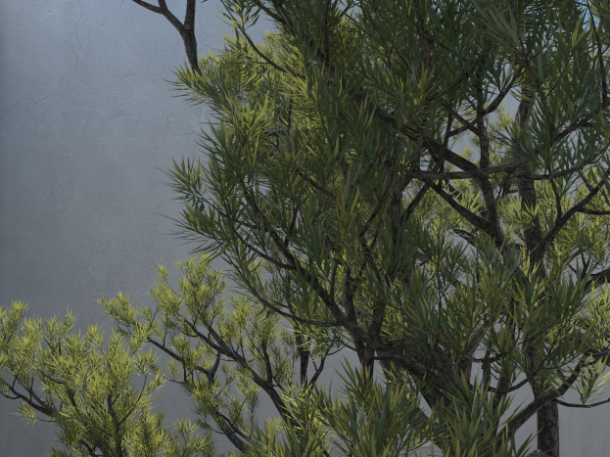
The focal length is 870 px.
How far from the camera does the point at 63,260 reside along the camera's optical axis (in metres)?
4.28

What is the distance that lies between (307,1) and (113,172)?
388 cm

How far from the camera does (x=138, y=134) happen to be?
445 cm

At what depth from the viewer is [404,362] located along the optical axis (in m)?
0.68

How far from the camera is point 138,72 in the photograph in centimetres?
447

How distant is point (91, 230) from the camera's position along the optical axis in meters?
4.33

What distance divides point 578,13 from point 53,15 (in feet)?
13.7

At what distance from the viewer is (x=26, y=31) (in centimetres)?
430

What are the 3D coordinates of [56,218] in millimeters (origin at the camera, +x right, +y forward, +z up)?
(-1239, 4281, 49)

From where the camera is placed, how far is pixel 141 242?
14.5 ft

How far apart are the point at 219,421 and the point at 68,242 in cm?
265

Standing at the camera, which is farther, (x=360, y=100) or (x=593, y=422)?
(x=593, y=422)

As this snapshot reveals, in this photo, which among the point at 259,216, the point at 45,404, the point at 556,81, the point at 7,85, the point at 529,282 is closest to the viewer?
the point at 556,81

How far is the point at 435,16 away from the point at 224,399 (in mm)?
4092

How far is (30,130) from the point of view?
427 centimetres

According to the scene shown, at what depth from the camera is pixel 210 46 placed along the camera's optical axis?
4612 millimetres

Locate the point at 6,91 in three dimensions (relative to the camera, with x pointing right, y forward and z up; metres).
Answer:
(-1.47, 4.25, 0.67)

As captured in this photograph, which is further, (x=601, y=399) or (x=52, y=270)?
(x=601, y=399)

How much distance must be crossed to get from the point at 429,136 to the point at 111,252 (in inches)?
150

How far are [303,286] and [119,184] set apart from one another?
3876 mm

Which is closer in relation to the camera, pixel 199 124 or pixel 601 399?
pixel 199 124

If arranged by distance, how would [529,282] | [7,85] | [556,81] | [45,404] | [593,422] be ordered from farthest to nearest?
[593,422] > [7,85] > [45,404] > [529,282] > [556,81]

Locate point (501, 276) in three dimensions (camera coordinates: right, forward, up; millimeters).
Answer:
(149, 661, -37)
